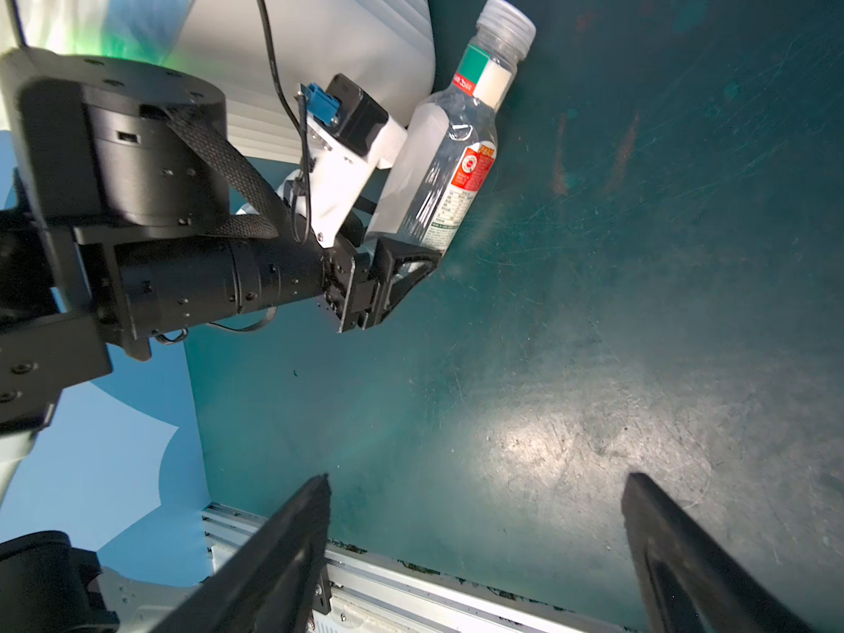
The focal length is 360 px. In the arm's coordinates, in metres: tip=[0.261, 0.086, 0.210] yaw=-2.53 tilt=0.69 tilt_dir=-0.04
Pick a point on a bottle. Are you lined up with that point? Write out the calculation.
Bottle: pixel (441, 168)
Going straight down, the gripper lands at: (615, 346)
Gap right in the image ≈ -0.101 m
Gap up in the image ≈ 0.119 m
Image right, in the arm's axes = (cos(yaw), sin(yaw)) = (cos(-2.53), sin(-2.53)) = (-0.819, -0.574)
Image up, in the arm's axes = (-sin(yaw), cos(yaw)) = (0.574, -0.819)
Move = gap right × image right + gap up × image up = -0.101 × (-0.819, -0.574) + 0.119 × (0.574, -0.819) = (0.151, -0.039) m
Target = tip + move = (0.261, 0.086) + (0.151, -0.039) = (0.412, 0.047) m
Length of the move = √(0.151² + (-0.039)²) = 0.156 m
Lined up (within 0.02 m)? 0.156 ≥ 0.02, so no
